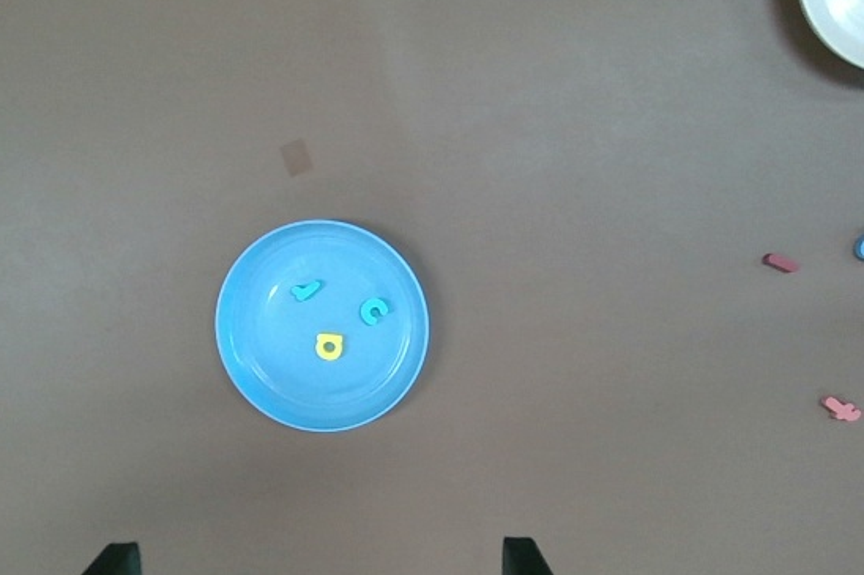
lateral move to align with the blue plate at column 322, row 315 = left by 1.2 in
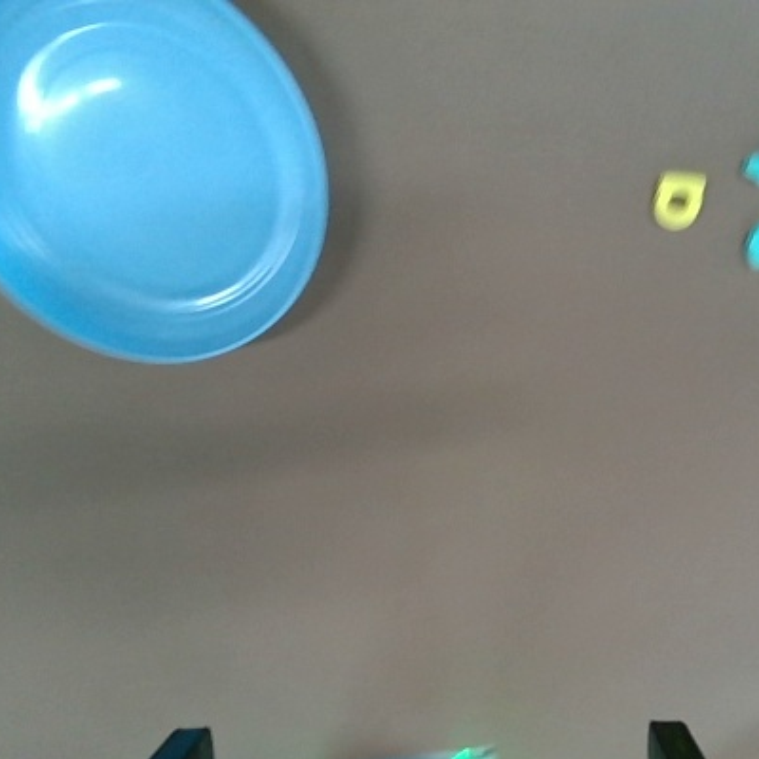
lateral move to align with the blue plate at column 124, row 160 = left by 7.0 in
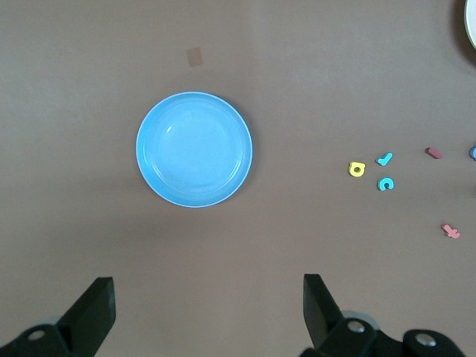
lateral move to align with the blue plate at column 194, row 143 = left by 2.2 in
